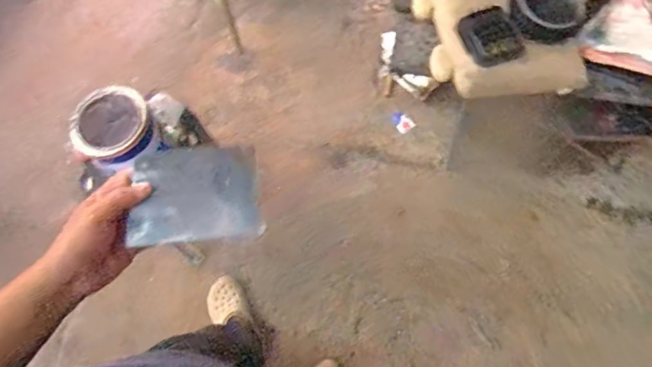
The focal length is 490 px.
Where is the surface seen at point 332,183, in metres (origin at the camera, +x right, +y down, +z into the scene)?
(0.021, -0.001, 1.701)

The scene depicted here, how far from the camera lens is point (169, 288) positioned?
5.039 feet

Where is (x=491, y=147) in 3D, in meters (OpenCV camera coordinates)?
(0.550, -0.119, 1.616)

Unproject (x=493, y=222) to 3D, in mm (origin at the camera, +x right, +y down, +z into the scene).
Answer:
(526, 122, 1523)

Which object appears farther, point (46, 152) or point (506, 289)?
point (46, 152)

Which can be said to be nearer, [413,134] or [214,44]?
[413,134]

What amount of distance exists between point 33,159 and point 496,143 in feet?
5.600

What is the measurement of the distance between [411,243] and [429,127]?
16.63 inches

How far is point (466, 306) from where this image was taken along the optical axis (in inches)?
55.93

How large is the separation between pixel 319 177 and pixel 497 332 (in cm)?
75.7

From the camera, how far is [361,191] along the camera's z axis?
1.668 meters

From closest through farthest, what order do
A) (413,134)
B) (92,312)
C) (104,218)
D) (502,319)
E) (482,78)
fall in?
(104,218)
(482,78)
(502,319)
(92,312)
(413,134)

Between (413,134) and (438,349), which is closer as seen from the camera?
(438,349)

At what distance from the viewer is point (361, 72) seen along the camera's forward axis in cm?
182.6

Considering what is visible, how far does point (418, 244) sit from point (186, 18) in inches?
51.21

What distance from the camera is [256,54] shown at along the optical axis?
6.196 ft

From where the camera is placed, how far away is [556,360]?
133.4cm

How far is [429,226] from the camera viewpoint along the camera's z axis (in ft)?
5.130

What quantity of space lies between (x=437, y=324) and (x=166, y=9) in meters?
1.636

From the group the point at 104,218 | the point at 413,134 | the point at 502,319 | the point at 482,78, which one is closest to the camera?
the point at 104,218

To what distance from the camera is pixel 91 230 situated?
48.9 centimetres

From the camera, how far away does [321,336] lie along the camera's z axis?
1520mm

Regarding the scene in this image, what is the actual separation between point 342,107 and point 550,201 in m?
0.772
